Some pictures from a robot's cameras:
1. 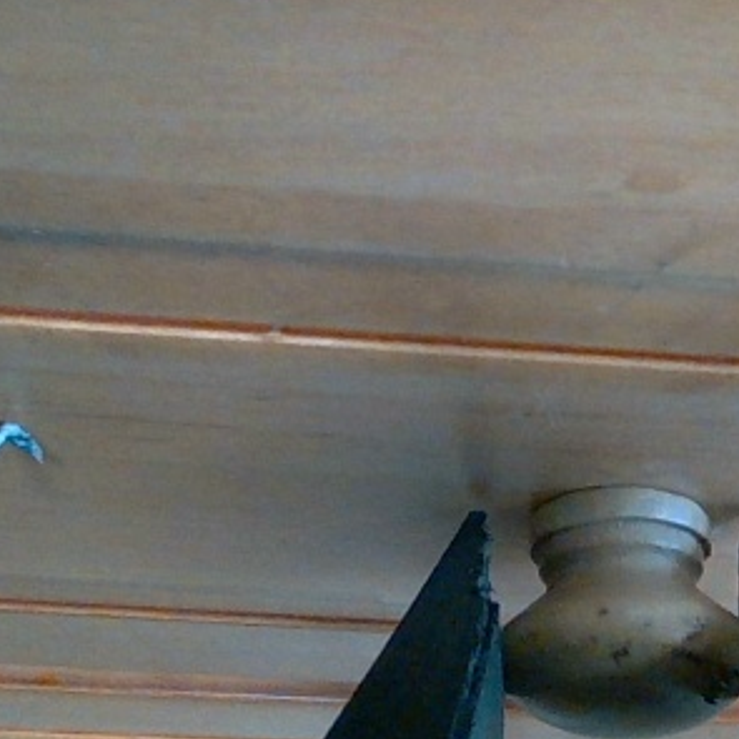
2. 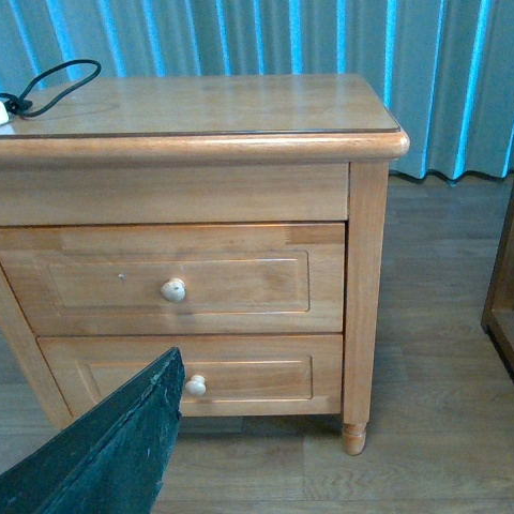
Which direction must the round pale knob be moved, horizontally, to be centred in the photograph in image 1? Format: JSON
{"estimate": "left"}
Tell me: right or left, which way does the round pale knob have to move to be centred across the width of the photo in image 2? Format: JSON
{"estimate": "right"}
